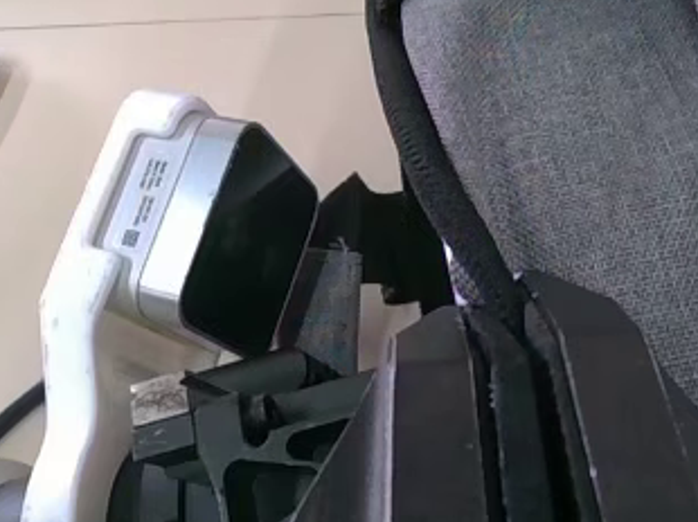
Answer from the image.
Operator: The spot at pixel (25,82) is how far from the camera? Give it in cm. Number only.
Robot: 36.3
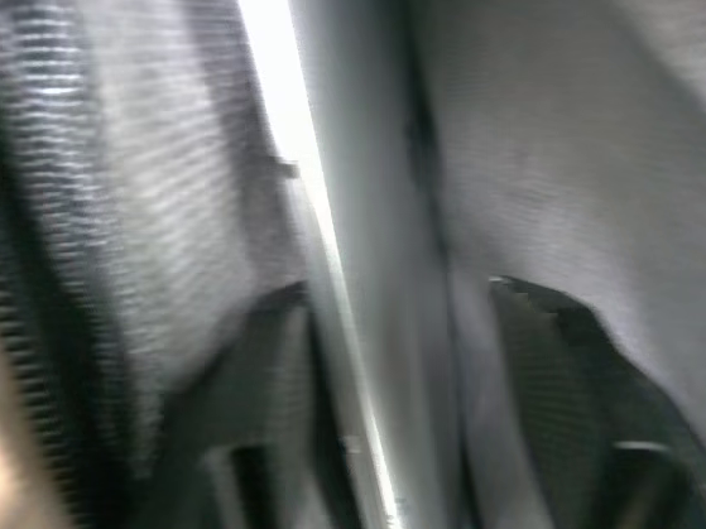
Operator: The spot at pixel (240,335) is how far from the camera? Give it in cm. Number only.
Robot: 8.0
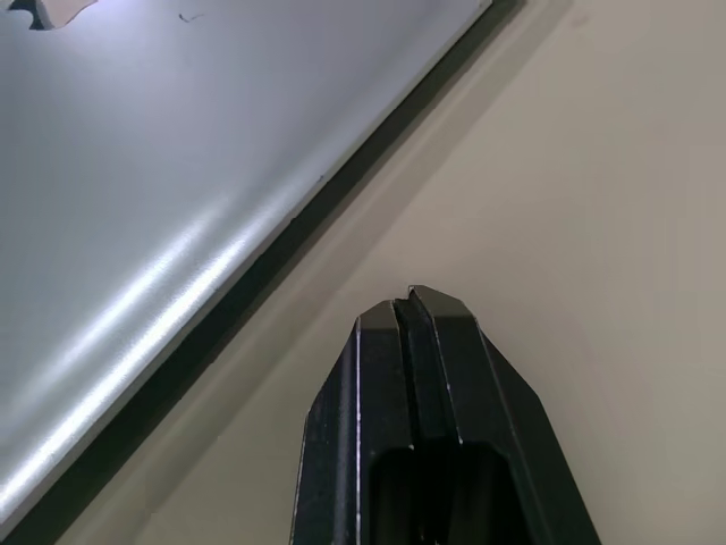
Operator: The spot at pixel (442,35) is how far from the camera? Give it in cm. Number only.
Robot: 11.8
